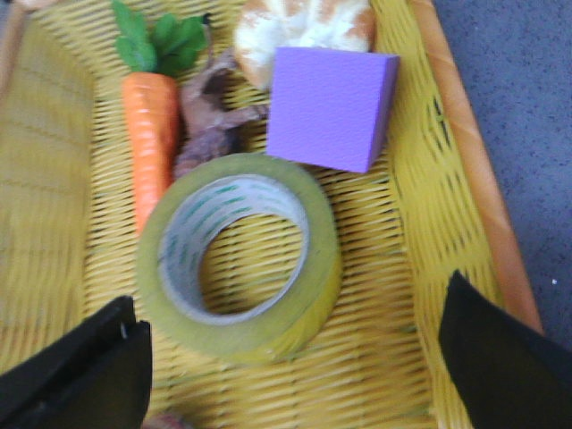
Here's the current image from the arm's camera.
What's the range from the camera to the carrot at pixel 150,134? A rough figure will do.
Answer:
Its depth is about 30 cm.
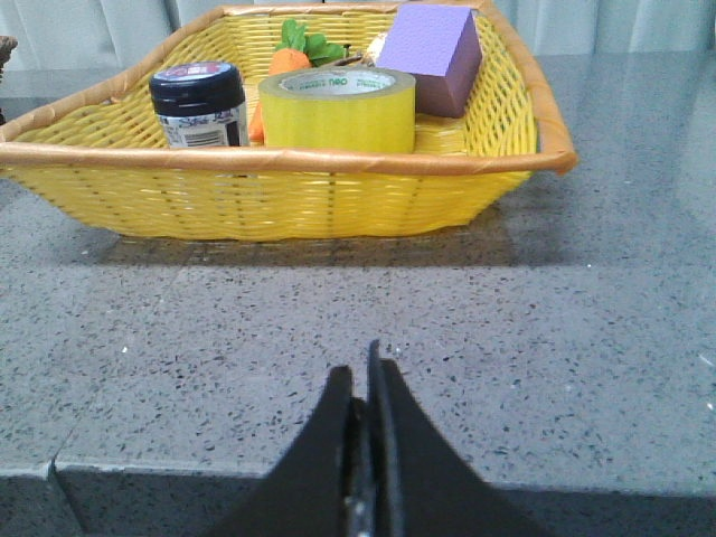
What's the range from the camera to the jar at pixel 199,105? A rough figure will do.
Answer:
Its depth is about 28 cm.
